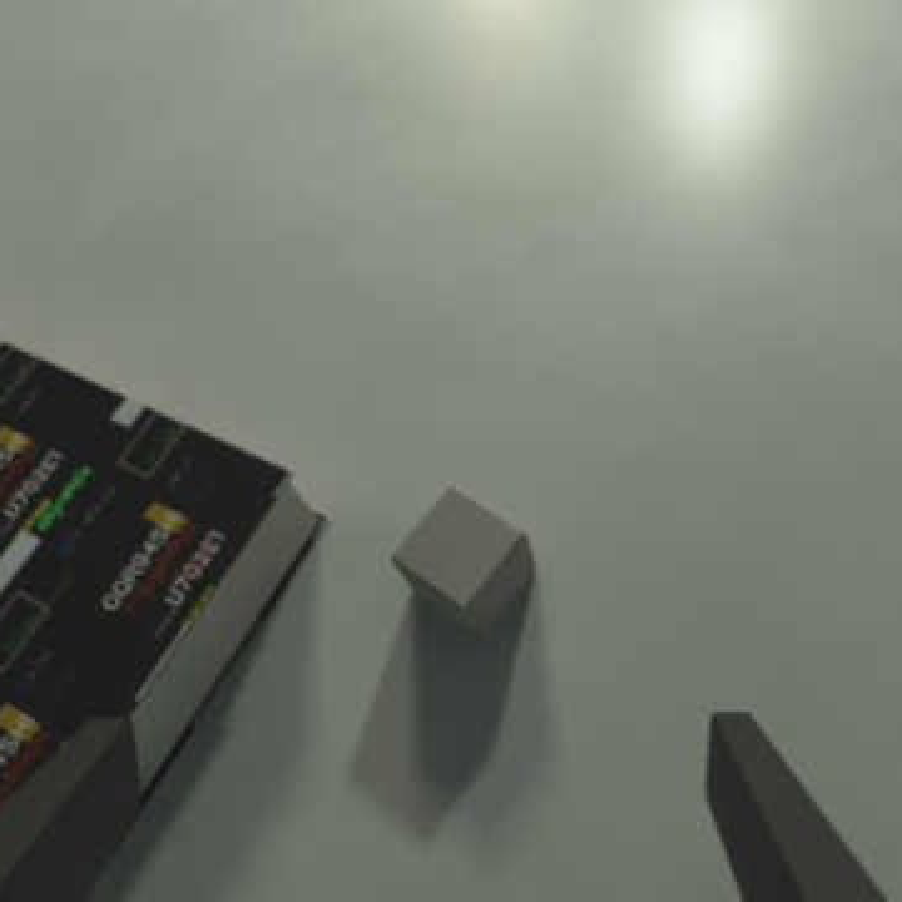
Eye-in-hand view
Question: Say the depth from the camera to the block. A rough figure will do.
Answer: Estimated at 21cm.

